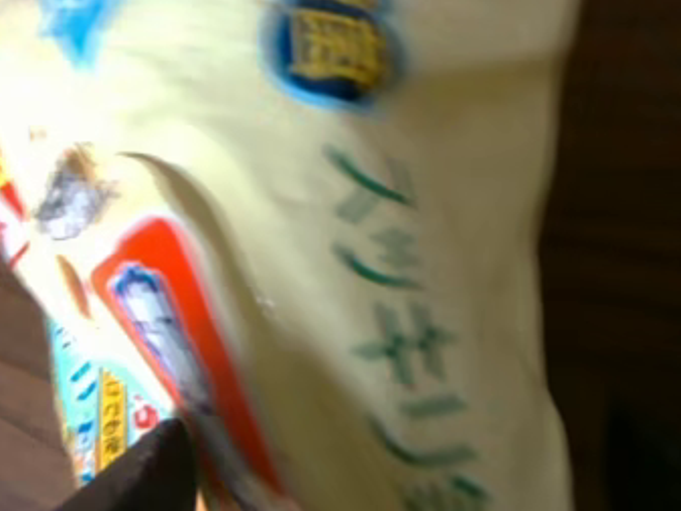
Question: Is it a move to the right to line the TCP up with the snack bag located at (227,67)?
Answer: No

Question: on the wrist cam picture how far up or down is the snack bag located at (227,67) from where the fingers aim
Answer: Up 6 cm

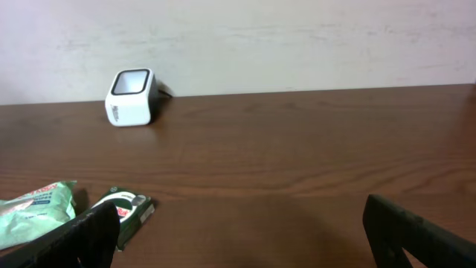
Question: Is it a move to the right to line the TCP up with the dark green Zam-Buk ointment box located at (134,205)?
Answer: No

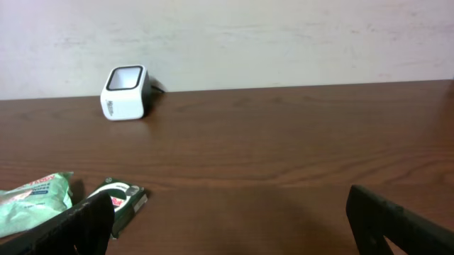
Question: Is it a move to the right to line the TCP up with the pale green packet?
Answer: No

